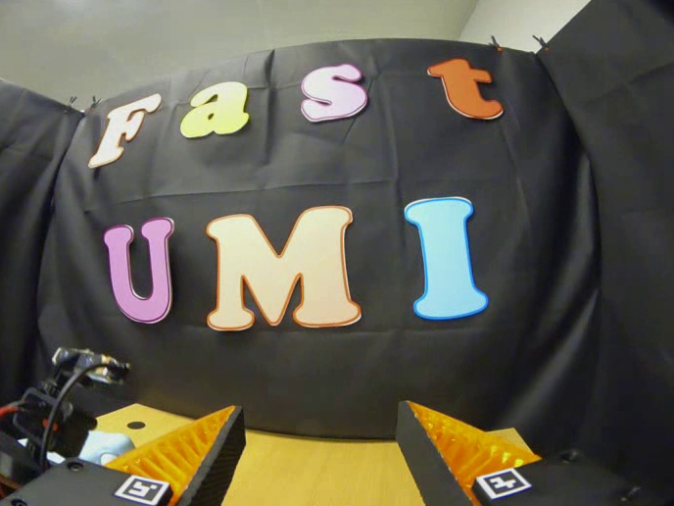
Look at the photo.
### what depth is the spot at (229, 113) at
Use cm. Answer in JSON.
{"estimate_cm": 87.1}

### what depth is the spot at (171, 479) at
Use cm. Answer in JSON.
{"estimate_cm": 6.7}

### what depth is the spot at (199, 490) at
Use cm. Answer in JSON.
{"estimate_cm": 6.6}

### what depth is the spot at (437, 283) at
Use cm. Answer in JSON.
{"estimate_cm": 68.2}

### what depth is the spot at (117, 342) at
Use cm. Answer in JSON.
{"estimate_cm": 75.7}

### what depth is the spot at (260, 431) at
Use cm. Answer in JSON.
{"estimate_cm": 70.4}

